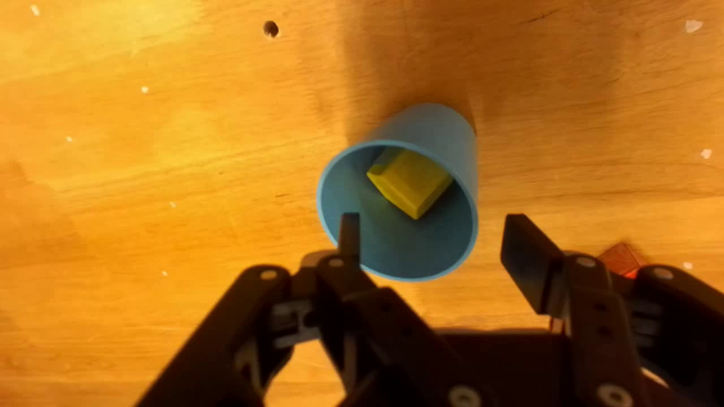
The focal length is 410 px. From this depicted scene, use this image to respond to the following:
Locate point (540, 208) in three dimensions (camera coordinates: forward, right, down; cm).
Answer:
(27.5, 11.7, 0.2)

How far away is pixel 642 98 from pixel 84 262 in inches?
17.96

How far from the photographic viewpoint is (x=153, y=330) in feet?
1.343

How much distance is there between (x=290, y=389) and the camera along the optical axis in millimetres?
410

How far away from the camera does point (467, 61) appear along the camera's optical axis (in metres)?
0.245

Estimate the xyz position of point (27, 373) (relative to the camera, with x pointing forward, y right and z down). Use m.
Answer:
(0.487, -0.393, 0.198)

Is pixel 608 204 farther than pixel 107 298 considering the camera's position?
No

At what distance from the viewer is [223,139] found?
0.299 m

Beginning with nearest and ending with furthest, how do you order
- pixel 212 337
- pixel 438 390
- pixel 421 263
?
pixel 438 390 < pixel 212 337 < pixel 421 263

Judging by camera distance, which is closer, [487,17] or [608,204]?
[487,17]

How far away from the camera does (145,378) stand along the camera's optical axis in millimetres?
447

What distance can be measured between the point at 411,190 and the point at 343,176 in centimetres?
3.9

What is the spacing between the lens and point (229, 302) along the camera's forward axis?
10.2 cm

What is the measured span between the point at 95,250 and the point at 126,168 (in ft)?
0.332

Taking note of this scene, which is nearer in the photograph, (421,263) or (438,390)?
(438,390)

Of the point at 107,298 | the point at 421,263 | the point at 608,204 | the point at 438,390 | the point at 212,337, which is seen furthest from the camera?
the point at 107,298

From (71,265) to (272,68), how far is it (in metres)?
0.287

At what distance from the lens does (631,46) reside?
225 mm

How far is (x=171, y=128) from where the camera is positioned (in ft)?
0.996

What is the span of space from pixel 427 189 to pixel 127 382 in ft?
1.404

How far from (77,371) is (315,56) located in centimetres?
45.1

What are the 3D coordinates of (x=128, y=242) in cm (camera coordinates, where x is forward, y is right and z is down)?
(36.2, -20.5, 3.3)

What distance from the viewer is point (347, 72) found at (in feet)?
0.856
